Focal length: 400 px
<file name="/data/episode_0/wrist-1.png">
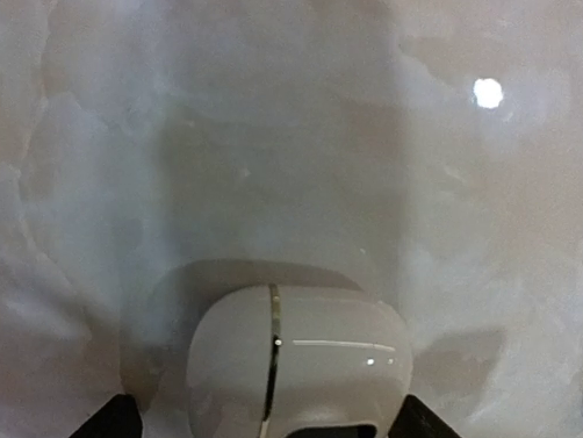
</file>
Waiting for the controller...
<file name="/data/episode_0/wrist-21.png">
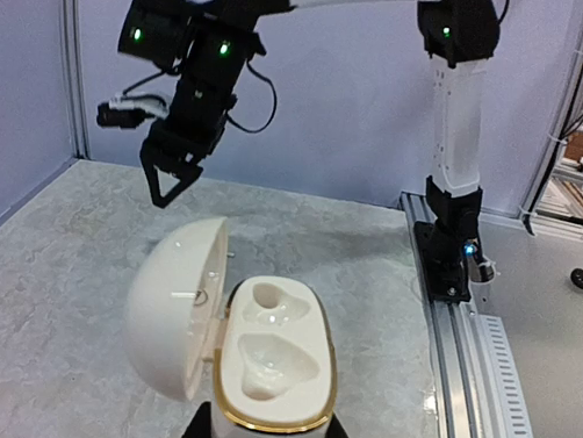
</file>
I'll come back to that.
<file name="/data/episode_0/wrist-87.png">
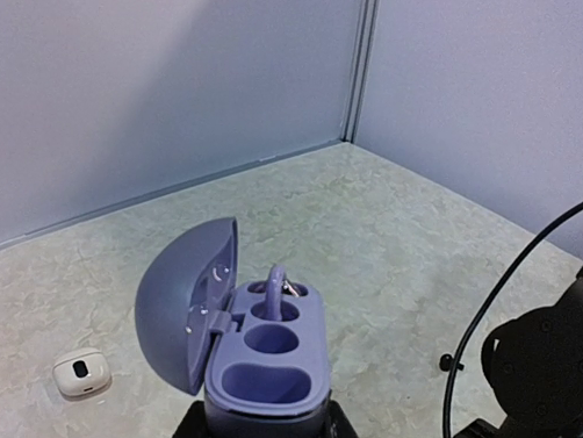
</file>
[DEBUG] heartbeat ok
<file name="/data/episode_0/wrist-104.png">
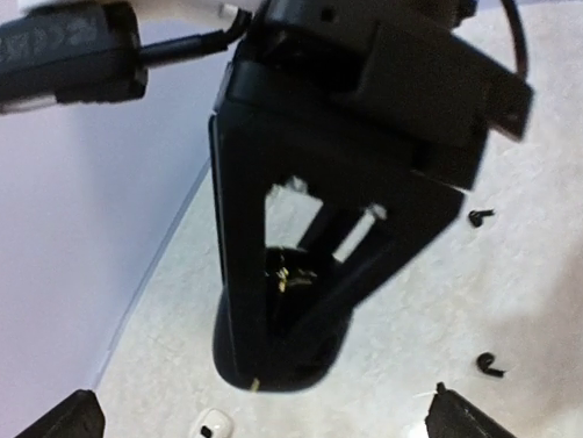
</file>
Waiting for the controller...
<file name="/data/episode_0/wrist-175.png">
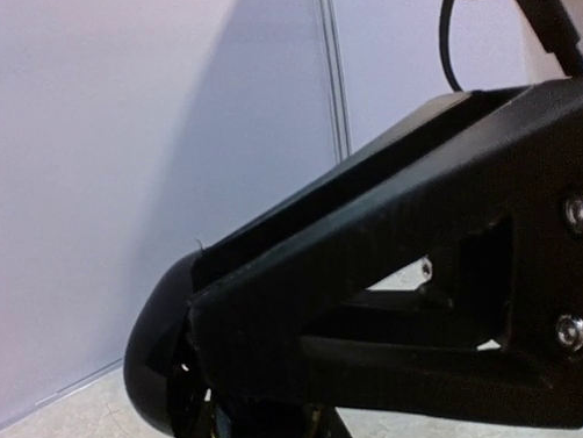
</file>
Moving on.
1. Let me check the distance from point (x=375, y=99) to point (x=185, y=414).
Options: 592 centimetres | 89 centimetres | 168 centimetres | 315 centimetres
89 centimetres
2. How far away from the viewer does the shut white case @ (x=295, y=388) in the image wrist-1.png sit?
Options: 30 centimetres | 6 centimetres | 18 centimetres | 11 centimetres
6 centimetres
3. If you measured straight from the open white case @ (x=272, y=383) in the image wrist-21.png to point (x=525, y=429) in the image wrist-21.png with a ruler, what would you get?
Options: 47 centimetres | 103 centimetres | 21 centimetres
47 centimetres
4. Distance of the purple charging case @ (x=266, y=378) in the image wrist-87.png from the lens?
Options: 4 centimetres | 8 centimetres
8 centimetres
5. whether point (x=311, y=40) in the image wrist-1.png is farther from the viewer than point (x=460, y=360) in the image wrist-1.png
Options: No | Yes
No
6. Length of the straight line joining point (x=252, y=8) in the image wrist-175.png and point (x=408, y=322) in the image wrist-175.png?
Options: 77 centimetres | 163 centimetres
77 centimetres
